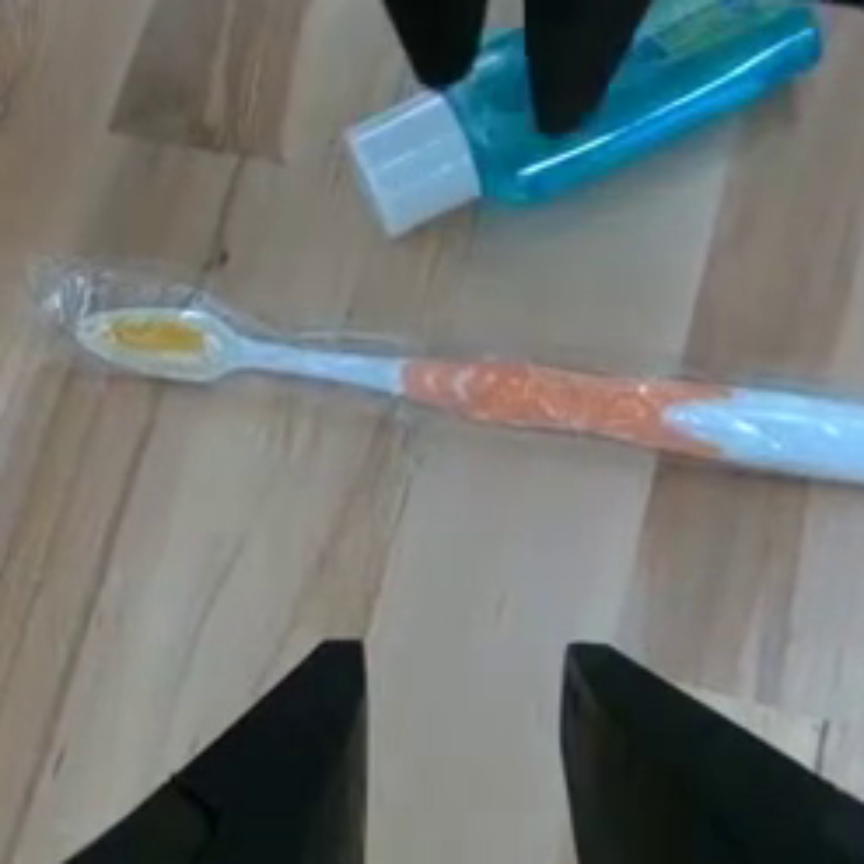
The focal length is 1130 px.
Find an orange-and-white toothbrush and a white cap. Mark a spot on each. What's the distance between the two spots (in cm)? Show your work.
Orange-and-white toothbrush: pixel (781, 432), depth: about 20.1 cm
White cap: pixel (407, 145), depth: about 21.8 cm
Difference across the image: about 8.7 cm
Depth difference = 21.8 - 20.1 = 1.7 cm
Straight-line distance = sqrt(difference across the image^2 + depth difference^2) = sqrt(8.7^2 + 1.7^2) = 8.9 cm
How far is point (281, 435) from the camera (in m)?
0.225
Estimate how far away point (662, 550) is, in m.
0.208
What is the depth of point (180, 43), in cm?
25.2
